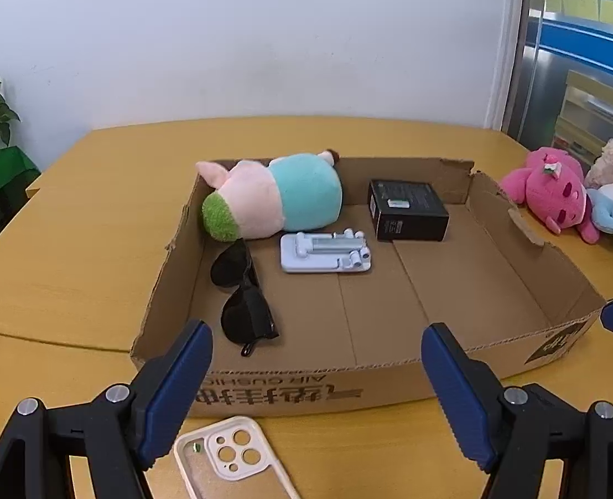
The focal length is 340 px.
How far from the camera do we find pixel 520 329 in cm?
32.7

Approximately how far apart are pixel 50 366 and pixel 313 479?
11.12 inches

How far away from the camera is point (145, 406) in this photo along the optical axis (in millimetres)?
73

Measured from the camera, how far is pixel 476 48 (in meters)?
0.808

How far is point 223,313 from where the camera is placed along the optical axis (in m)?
0.328

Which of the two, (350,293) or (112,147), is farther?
(112,147)

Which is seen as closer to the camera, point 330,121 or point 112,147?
point 112,147

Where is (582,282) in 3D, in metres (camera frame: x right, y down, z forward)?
(0.306, 0.042, 0.285)

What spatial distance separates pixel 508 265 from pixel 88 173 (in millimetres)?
803

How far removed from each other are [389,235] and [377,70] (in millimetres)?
632

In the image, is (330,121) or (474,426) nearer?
(474,426)

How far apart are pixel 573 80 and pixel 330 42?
728 millimetres

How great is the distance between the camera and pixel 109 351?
297 mm

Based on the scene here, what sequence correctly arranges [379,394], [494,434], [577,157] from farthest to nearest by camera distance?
[577,157] > [379,394] > [494,434]

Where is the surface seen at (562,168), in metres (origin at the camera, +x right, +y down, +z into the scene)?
(0.452, -0.136, 0.463)

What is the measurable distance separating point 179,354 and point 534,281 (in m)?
0.429

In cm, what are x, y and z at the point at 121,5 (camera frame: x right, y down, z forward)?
(-50.9, -64.7, 63.7)

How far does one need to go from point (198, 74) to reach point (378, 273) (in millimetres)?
747

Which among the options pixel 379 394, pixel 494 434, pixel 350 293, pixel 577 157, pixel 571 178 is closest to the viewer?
pixel 494 434

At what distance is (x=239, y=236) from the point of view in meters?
0.409

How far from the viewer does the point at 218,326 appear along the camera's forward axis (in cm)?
33.0

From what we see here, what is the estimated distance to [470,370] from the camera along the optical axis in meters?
0.085

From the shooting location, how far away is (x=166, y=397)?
0.265ft
